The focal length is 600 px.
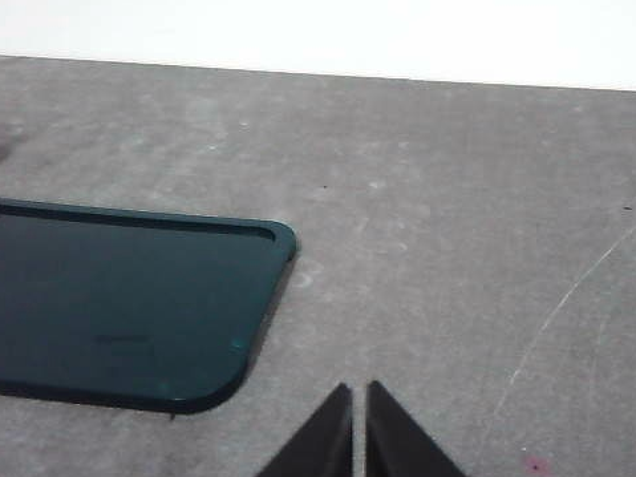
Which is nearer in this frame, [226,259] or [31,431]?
[31,431]

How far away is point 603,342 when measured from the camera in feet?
1.013

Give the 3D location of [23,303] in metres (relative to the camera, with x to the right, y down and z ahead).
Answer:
(-0.160, 0.036, 0.339)

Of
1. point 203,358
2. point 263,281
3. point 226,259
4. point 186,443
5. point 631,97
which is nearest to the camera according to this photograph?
point 186,443

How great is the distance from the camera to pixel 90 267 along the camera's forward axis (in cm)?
36.8

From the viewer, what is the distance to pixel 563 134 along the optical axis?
55.6 centimetres

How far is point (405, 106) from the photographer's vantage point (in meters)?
0.622

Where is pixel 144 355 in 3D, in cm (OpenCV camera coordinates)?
(-8.5, 5.8, 29.9)

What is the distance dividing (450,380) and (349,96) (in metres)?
0.428

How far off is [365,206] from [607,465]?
24.5 centimetres

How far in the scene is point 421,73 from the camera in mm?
693

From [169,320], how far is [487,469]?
0.177 metres

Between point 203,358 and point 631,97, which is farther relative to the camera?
point 631,97

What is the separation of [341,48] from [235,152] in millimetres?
246

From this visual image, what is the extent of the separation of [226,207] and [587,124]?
0.372m

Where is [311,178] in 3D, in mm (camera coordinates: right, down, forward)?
(-5, -48, 479)

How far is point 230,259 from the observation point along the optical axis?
37.2 centimetres

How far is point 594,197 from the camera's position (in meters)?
0.449

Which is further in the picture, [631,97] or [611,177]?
[631,97]

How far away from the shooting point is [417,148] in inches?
20.93

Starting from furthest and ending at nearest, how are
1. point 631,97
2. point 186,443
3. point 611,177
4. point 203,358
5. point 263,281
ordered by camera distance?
1. point 631,97
2. point 611,177
3. point 263,281
4. point 203,358
5. point 186,443

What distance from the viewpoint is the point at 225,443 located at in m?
0.258

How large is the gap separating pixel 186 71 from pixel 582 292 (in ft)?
1.785
